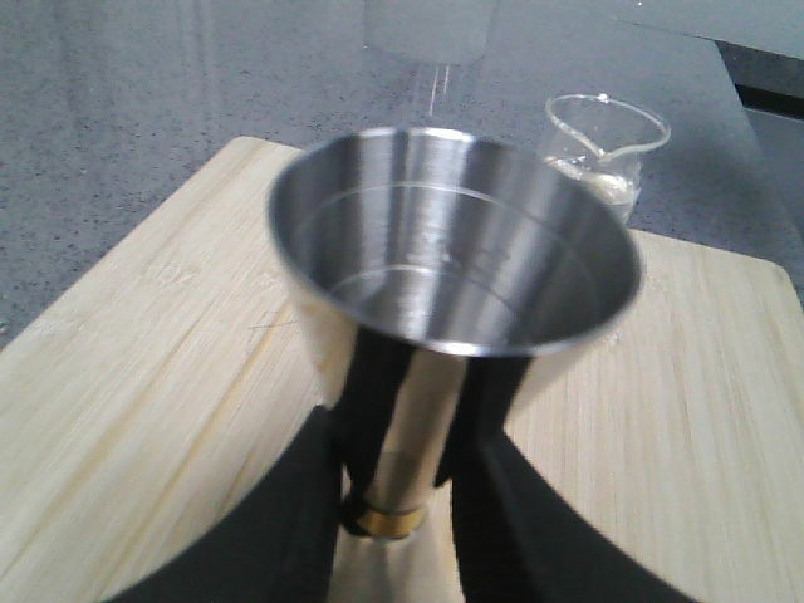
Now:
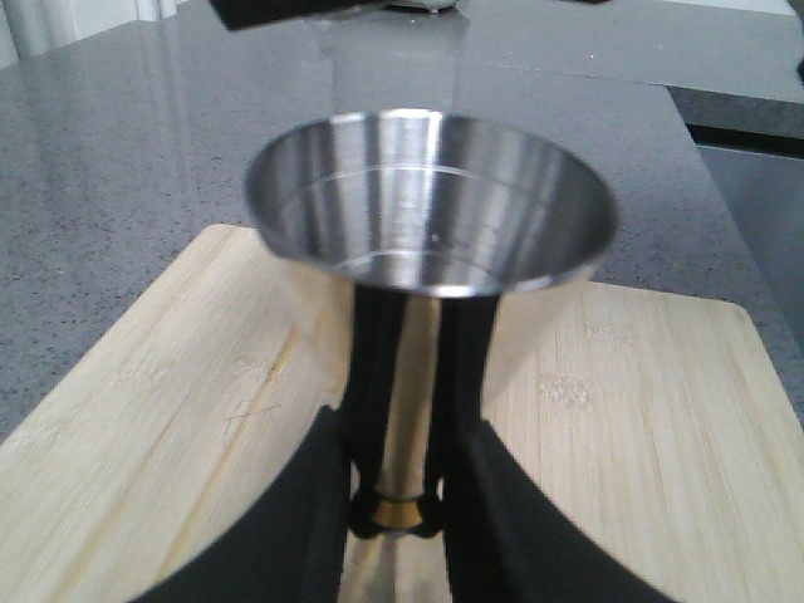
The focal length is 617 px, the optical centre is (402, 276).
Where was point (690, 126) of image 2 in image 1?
[737, 85]
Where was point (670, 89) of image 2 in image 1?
[718, 44]
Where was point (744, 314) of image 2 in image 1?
[783, 274]
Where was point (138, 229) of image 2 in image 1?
[163, 136]
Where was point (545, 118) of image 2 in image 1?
[587, 62]
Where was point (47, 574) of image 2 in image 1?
[65, 460]
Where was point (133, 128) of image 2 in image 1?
[160, 35]
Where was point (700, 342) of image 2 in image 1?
[736, 296]
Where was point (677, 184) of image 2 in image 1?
[720, 140]
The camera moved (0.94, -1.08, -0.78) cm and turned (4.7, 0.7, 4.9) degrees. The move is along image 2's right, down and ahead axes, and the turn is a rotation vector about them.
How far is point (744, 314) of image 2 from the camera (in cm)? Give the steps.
In image 1: (783, 274)
Lens distortion: small
With the camera's turn undone = (783, 274) rotated by (-4.7, -0.7, -4.9) degrees = (774, 292)
Parallax in x = 774 - 744 = 30 px
Pixels from centre = 774 - 402 = 372 px
Depth = (focal length × move right - pixels from centre × move ahead) / parallax = (617 × 0.94 - 372 × (-0.78)) / 30 = (579.98 - (-290.16)) / 30 = 870.14 / 30 = 29.0 cm
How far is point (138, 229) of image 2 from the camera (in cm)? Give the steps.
In image 1: (163, 136)
Lens distortion: small
With the camera's turn undone = (163, 136) rotated by (-4.7, -0.7, -4.9) degrees = (149, 209)
Parallax in y = 209 - 229 = -20 px
Pixels from centre = 209 - 276 = -67 px
Depth = (focal length × move down - pixels from centre × move ahead) / parallax = (617 × (-1.08) - (-67) × (-0.78)) / (-20) = (-666.36 - 52.26) / (-20) = -718.62 / (-20) = 35.9 cm
